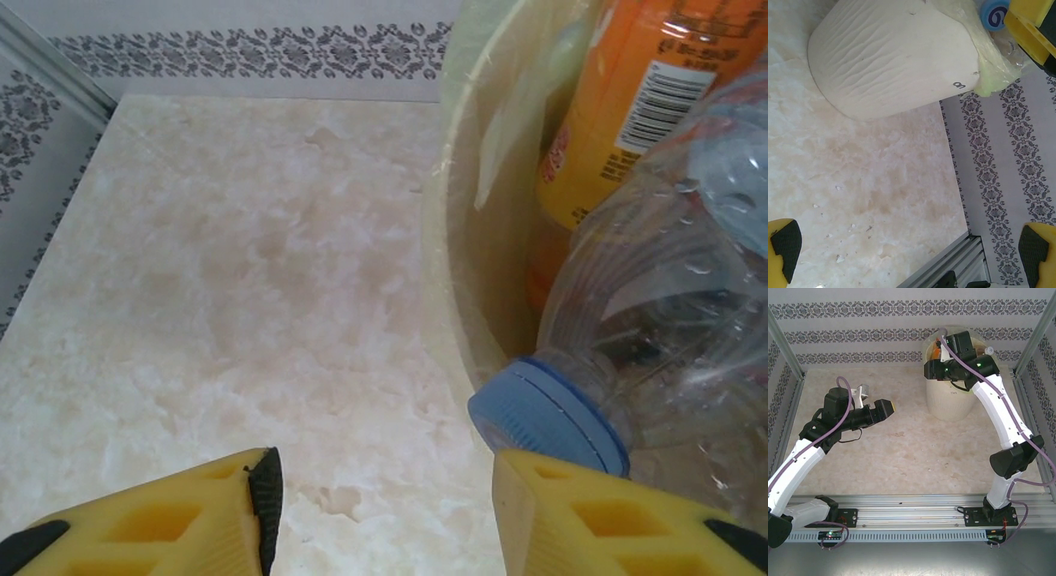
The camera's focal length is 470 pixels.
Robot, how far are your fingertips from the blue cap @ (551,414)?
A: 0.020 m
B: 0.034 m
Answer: B
